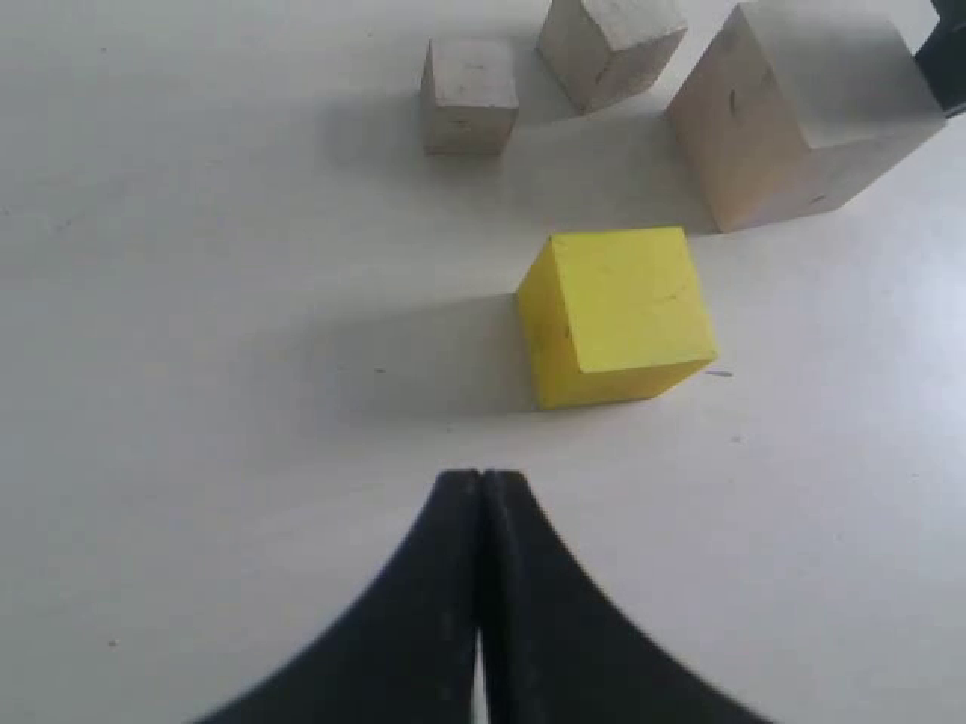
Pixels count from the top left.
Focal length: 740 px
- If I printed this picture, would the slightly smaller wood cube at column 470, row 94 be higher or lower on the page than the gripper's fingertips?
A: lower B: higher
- B
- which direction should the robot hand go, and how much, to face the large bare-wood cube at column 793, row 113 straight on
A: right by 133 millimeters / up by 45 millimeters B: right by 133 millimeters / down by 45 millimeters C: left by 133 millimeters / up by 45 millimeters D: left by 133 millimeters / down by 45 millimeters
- A
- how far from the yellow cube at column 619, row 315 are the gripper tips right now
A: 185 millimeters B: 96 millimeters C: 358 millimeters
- A
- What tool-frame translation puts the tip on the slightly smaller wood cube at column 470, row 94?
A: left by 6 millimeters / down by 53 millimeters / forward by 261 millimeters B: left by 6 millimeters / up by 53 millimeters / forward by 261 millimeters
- B
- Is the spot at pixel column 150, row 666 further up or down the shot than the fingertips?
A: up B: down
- B
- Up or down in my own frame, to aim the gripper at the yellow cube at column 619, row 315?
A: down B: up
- A
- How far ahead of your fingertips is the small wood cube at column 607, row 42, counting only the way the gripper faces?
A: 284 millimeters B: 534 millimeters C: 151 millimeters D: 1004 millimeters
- A
